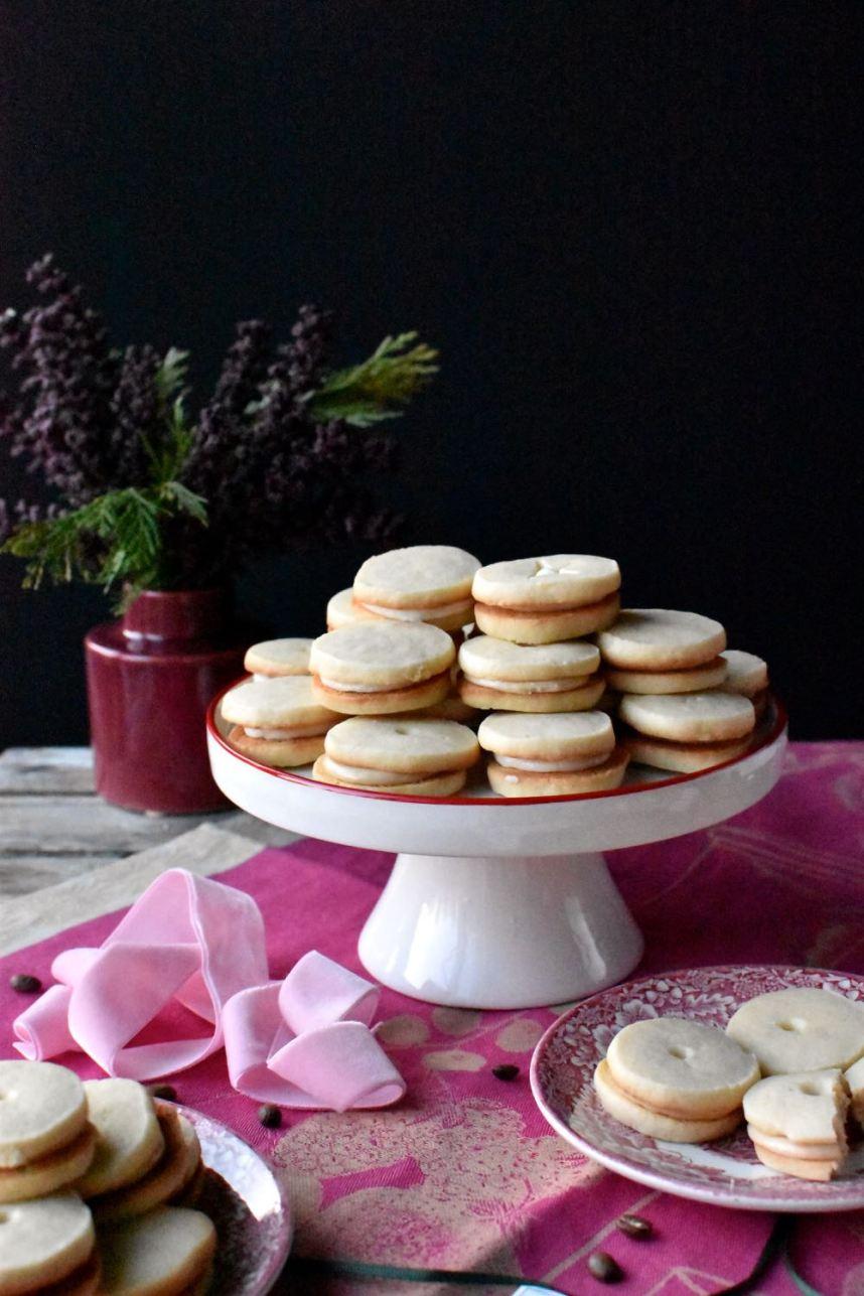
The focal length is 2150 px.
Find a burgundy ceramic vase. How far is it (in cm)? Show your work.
Pixel: (159, 699)
Edge pixels: (141, 808), (177, 590)
Size in the image = √((177 − 141)² + (808 − 590)²) = 221 px
Physical size ≈ 10.7 cm
Depth = focal length × physical size ÷ size in the image = 2150 × 10.7 ÷ 221 = 104.1 cm
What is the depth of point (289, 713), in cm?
80.6
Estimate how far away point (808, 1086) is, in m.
0.686
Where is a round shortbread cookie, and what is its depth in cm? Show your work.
Pixel: (682, 1068)
Edge pixels: (607, 1051), (754, 1084)
Size in the image = √((754 − 607)² + (1084 − 1051)²) = 151 px
Physical size ≈ 4.8 cm
Depth = focal length × physical size ÷ size in the image = 2150 × 4.8 ÷ 151 = 68.3 cm
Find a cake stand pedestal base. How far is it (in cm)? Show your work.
Pixel: (498, 929)
Edge pixels: (362, 934), (636, 929)
Size in the image = √((636 − 362)² + (934 − 929)²) = 274 px
Physical size ≈ 10.6 cm
Depth = focal length × physical size ÷ size in the image = 2150 × 10.6 ÷ 274 = 83.2 cm
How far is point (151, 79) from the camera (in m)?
1.233
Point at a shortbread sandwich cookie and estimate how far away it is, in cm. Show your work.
Pixel: (398, 755)
Edge pixels: (315, 762), (479, 753)
Size in the image = √((479 − 315)² + (762 − 753)²) = 164 px
Physical size ≈ 5.9 cm
Depth = focal length × physical size ÷ size in the image = 2150 × 5.9 ÷ 164 = 77.3 cm
